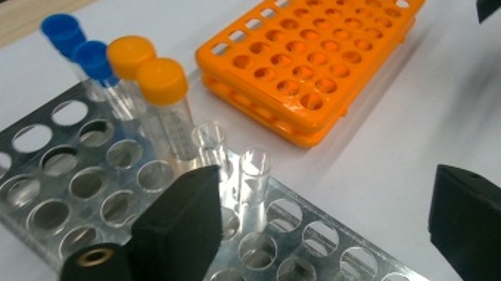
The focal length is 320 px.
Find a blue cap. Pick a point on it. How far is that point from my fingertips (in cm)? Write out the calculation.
Where the fingertips would meet: pixel (325, 186), depth ≈ 11.4 cm
Blue cap: pixel (62, 30), depth ≈ 15.5 cm
Ahead = object depth - fingertip depth = 15.5 - 11.4 = 4.1 cm
Right of the fingertips ≈ -12.5 cm
Down from the fingertips ≈ -7.4 cm
Total distance = √(ahead² + right² + down²) = √(4.1² + (-12.5)² + (-7.4)²) = 15.1 cm
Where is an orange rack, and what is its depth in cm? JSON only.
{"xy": [289, 63], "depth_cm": 27.3}
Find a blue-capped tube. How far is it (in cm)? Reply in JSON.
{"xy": [90, 52], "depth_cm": 15.1}
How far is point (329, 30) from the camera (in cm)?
29.7
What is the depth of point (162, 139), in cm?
18.6
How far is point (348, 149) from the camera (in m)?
0.290
